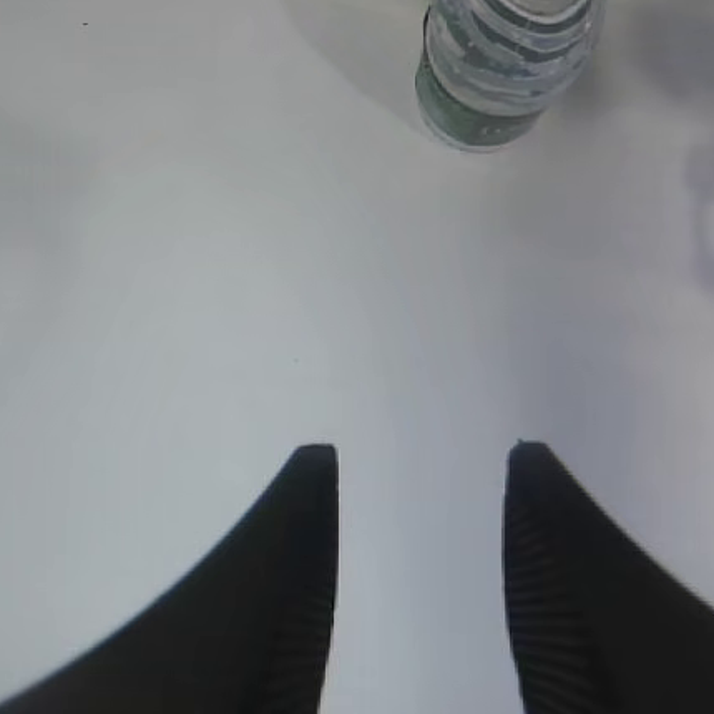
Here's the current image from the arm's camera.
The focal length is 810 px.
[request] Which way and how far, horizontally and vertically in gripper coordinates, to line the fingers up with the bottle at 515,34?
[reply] Right 1.2 inches, up 2.3 inches.
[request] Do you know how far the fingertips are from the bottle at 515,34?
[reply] 7.2 inches.
